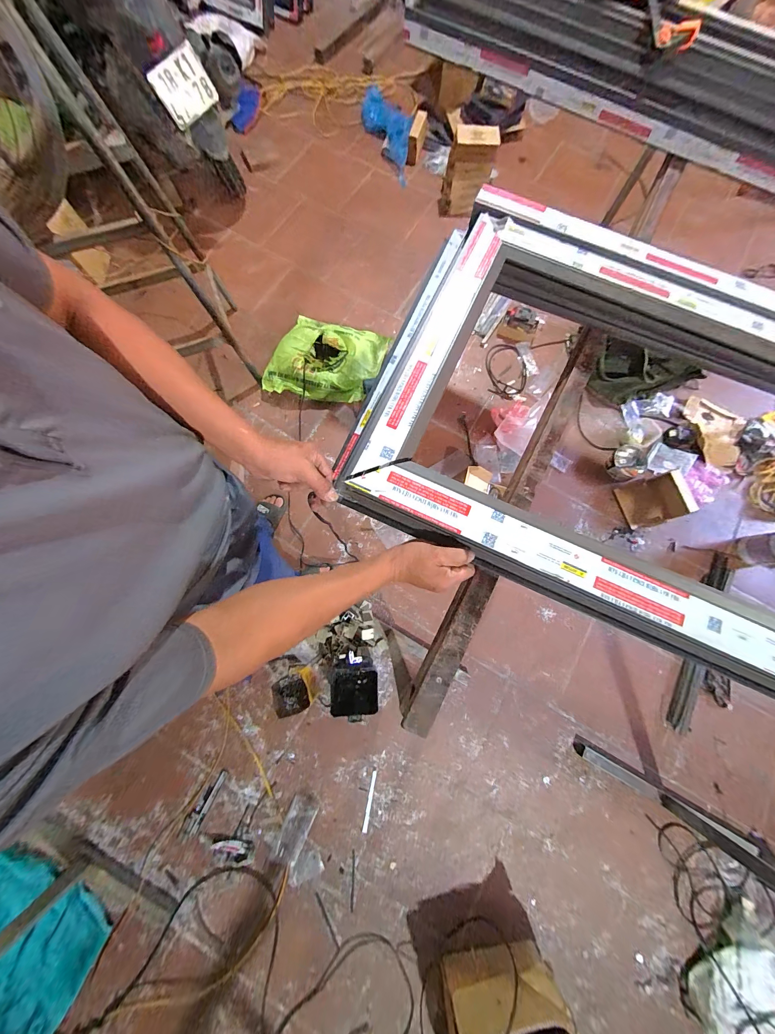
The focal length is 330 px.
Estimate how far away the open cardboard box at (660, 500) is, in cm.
139.7
